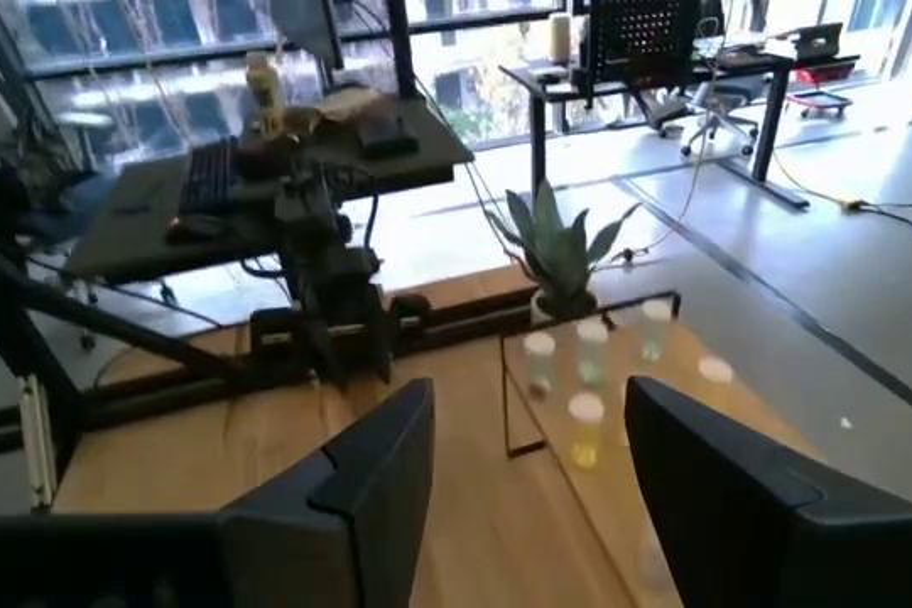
(1) In its own camera frame, must the tool tip rise or drop to point straight at the white cap near 586,406?
Solution: In the wrist camera image, pointing straight at the white cap near 586,406 requires the gripper to move down.
(2) Side of the white cap near 586,406 with respect to the end effector: left or right?
Solution: The lateral correction needed for the white cap near 586,406 is to the right.
(3) How far must I push the gripper forward so the fingertips line up with the white cap near 586,406?
Solution: The approach depth from the fingertips to the white cap near 586,406 is about 26.8 centimeters.
